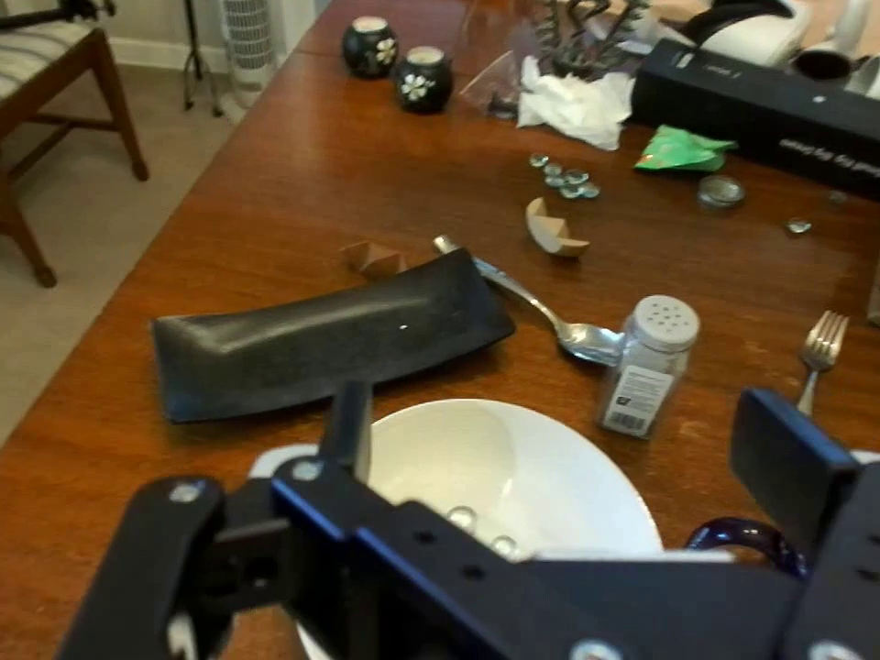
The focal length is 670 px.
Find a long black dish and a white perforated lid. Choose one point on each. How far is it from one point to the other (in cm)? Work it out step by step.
Long black dish: at (325, 340), depth ≈ 50.9 cm
White perforated lid: at (666, 323), depth ≈ 42.5 cm
Gap across the image ≈ 22.7 cm
Depth gap = 50.9 - 42.5 = 8.4 cm
Straight-line distance = √(gap across the image² + depth gap²) = √(22.7² + 8.4²) = 24.2 cm
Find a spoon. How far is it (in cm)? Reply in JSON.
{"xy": [592, 344], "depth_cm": 53.0}
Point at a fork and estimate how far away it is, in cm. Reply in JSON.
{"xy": [820, 349], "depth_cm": 54.8}
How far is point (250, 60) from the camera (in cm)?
212.6
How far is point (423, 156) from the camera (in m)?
0.717
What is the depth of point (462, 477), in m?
0.455
